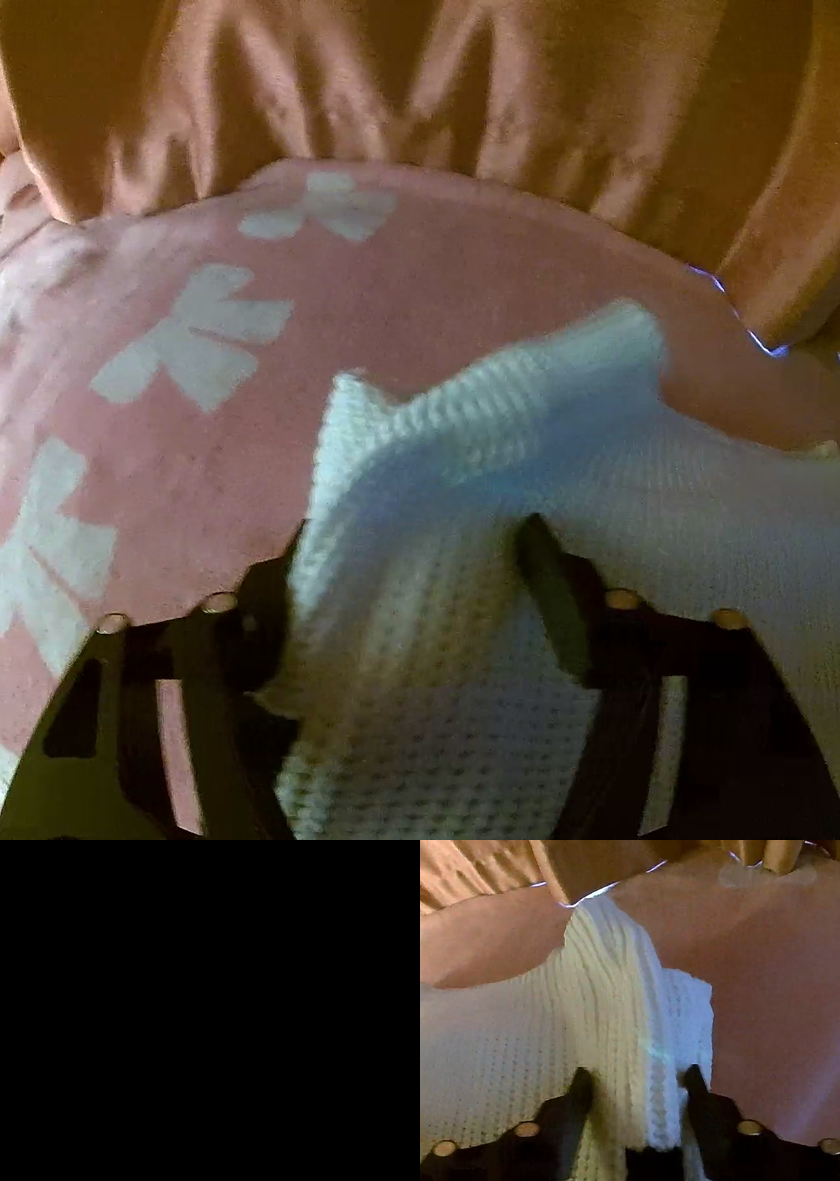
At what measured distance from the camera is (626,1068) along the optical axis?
0.359 feet

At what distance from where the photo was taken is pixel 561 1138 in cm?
7.6

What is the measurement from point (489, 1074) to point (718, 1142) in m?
0.138

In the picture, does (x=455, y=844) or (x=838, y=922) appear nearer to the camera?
(x=838, y=922)

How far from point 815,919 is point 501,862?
1.212 feet

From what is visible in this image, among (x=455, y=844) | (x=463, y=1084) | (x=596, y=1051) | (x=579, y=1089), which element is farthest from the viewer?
(x=455, y=844)

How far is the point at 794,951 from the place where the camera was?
0.585 feet

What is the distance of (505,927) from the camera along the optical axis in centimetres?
30.7

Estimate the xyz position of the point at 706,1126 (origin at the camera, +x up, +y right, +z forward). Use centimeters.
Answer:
(-3.7, 2.4, 8.3)

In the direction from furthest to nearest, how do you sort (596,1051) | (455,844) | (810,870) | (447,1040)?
(455,844) → (810,870) → (447,1040) → (596,1051)

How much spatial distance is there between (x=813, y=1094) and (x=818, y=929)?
13.3 cm

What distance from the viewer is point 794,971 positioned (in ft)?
0.557

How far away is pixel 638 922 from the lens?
9.55 inches

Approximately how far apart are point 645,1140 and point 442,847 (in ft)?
1.350

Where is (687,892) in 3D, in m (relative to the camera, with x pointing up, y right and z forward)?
(0.111, 0.054, 0.247)

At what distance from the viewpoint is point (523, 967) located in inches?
10.01

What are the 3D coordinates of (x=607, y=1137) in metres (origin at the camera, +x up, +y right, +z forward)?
(-0.050, -0.009, 0.105)

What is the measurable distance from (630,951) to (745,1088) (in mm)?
96

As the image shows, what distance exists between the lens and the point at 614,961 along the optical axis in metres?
0.147

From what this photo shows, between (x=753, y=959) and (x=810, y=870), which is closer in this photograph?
(x=753, y=959)

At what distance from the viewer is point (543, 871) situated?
267 millimetres

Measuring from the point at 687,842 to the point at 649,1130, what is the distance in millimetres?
300
